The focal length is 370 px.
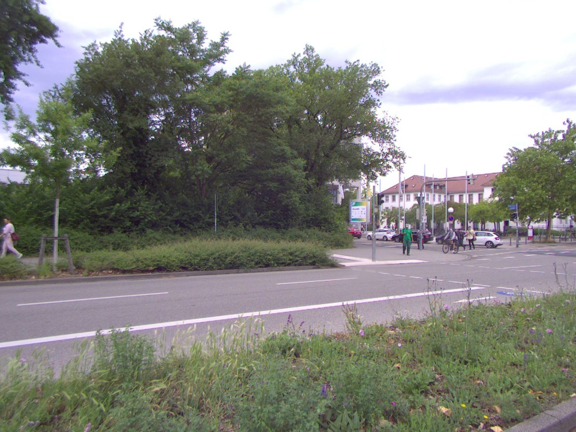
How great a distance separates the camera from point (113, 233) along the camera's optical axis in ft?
55.6

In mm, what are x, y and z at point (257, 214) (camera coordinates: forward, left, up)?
(21494, 1805, 63)

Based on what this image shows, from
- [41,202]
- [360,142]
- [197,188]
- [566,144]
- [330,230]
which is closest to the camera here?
[41,202]

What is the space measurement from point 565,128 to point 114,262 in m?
49.1

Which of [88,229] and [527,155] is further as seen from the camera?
[527,155]

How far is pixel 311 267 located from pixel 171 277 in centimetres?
537

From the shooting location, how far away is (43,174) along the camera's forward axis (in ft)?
34.0

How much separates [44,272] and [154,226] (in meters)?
9.09

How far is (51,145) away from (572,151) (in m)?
48.1

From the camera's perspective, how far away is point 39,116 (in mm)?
10154

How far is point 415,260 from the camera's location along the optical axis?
17336 mm

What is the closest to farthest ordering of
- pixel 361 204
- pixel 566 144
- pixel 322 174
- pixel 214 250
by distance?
pixel 214 250 < pixel 322 174 < pixel 566 144 < pixel 361 204

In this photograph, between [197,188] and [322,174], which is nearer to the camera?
[197,188]

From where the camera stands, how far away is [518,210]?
44.4 meters

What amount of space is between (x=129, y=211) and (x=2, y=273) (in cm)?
866

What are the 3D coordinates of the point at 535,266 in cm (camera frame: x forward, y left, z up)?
(1542, -998, -195)

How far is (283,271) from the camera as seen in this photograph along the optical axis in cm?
1236

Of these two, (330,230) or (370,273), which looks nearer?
(370,273)

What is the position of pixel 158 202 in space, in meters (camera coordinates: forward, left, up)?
(18.88, 6.80, 0.68)

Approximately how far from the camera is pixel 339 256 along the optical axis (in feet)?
58.3

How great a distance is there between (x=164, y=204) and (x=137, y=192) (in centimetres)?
170

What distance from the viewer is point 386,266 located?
1423cm

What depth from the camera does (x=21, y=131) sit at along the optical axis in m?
10.3
